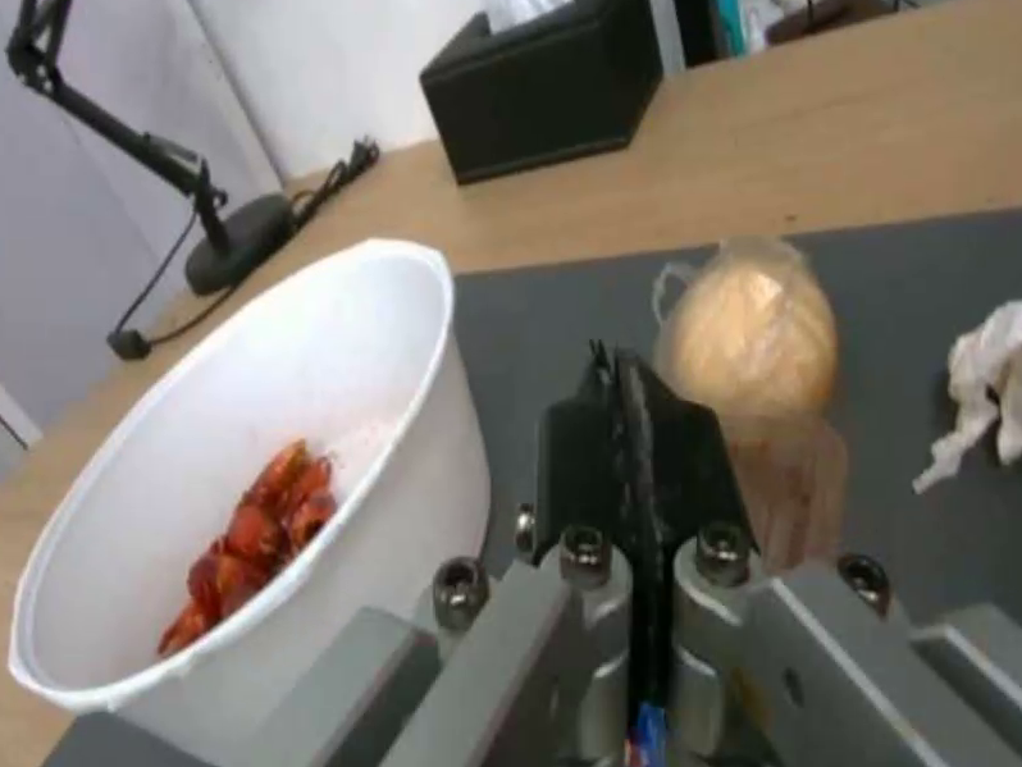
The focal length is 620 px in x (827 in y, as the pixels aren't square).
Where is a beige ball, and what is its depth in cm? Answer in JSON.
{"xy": [748, 337], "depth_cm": 27.5}
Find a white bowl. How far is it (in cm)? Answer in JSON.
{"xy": [338, 360], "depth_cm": 40.7}
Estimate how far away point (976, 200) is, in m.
0.348
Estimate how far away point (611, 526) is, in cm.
10.2
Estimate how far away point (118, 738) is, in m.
0.354
